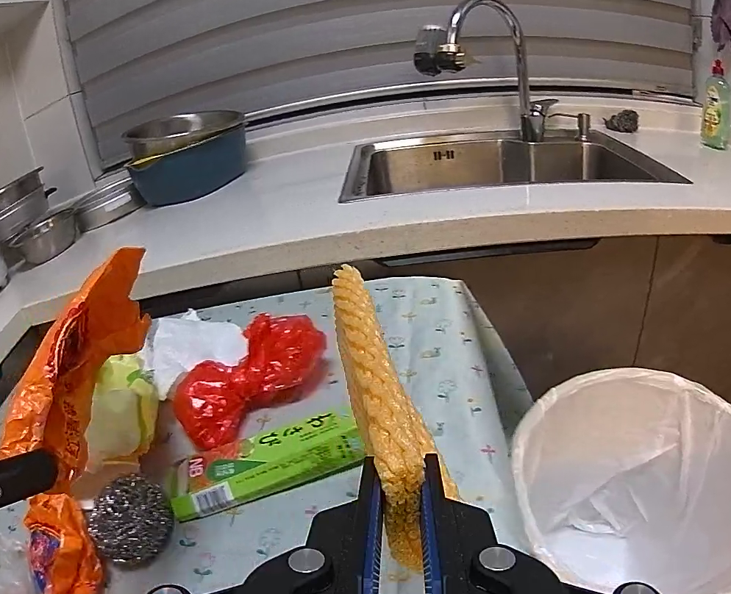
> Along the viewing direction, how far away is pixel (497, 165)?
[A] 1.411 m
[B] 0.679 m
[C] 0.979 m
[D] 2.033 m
C
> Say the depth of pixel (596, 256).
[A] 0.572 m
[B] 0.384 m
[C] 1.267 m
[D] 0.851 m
A
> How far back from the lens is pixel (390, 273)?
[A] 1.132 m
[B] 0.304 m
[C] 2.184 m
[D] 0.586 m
D
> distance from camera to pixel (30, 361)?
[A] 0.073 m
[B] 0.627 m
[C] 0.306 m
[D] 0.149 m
B
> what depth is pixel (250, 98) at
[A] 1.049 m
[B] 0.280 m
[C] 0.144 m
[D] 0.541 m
A
